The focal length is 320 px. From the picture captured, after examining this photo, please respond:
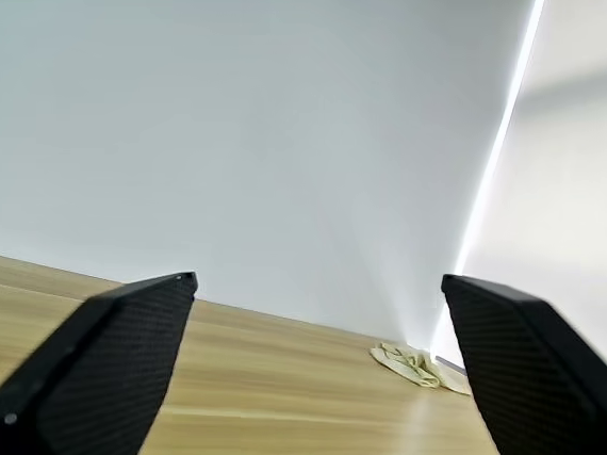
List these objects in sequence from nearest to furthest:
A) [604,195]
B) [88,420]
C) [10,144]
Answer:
[88,420] → [10,144] → [604,195]

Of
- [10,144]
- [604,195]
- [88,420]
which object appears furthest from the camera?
[604,195]

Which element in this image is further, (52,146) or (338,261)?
(338,261)

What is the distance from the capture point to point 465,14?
85.9 cm

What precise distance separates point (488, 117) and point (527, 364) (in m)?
1.041

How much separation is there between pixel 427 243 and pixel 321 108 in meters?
0.466

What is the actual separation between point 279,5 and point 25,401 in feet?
2.591

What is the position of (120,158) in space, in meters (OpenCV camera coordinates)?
(-0.325, -0.122, 0.593)

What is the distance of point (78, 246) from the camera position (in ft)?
1.906

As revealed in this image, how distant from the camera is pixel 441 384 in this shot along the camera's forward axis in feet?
2.239

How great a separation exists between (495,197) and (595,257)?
284 mm

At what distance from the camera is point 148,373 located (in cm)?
7.5

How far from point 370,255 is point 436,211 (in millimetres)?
236

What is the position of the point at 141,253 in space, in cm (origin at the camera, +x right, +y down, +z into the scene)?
(-30.8, 4.9, 62.1)

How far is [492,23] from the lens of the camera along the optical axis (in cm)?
89.1

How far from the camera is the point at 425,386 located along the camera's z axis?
63.8 cm

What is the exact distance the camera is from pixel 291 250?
75.0cm

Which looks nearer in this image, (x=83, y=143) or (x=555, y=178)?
(x=83, y=143)

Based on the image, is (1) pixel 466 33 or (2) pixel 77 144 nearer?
(2) pixel 77 144

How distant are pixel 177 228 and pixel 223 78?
307mm

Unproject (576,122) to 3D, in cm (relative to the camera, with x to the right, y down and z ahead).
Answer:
(67.4, -26.0, 78.7)

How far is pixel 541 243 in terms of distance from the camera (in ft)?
2.606

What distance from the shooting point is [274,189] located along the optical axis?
2.339 ft
